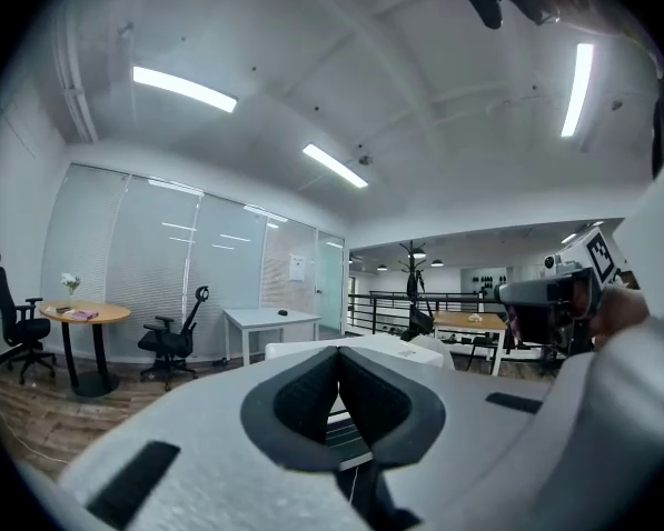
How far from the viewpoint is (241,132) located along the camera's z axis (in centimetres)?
218.6

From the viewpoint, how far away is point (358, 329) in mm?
3966

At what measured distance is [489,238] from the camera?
3.495m

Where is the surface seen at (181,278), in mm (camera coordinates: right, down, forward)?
(-1962, 166, 1773)

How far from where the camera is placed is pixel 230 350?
83.83 inches

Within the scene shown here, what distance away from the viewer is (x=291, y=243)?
3.089 meters

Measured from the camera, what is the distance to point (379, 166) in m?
3.187

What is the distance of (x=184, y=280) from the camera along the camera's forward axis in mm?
1796

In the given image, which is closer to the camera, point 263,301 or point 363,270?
point 263,301

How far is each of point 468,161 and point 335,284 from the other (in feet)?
12.629

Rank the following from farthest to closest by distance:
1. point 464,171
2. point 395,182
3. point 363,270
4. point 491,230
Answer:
point 363,270 > point 395,182 > point 464,171 > point 491,230

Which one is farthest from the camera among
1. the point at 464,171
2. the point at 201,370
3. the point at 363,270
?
the point at 363,270

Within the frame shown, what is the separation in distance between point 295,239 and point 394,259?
2756 millimetres

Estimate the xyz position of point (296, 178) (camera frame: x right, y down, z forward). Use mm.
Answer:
(-739, -1803, 3198)

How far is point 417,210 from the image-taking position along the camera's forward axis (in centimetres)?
304.2

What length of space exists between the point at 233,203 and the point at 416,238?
128.89 inches

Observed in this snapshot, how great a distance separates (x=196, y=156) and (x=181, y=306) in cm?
218.1

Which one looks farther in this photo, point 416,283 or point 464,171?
point 464,171

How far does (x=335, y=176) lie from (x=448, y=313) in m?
3.279

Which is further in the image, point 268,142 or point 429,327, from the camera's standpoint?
point 268,142

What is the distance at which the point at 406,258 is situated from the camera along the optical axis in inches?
166.52

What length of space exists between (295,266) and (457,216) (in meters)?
3.109

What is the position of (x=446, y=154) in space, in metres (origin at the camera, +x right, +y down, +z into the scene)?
(2.225, -2.176, 2.528)
